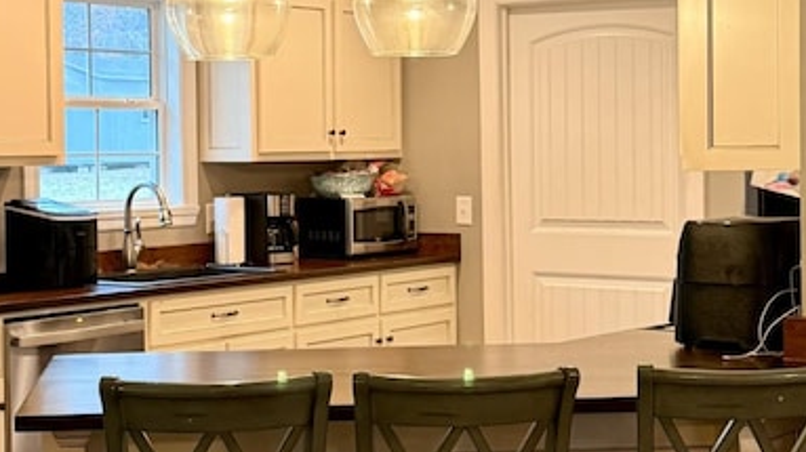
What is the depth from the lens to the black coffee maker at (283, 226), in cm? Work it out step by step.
Opposite edges: (282, 193), (283, 267)
Actual size parallel to the image plane: about 32.6 cm
Size in the image = sqrt((283 - 282)^2 + (267 - 193)^2) = 74 px
Focal length: about 1490 px
Distance = focal length * actual size / size in the image = 1490 * 32.6 / 74 = 656.4 cm
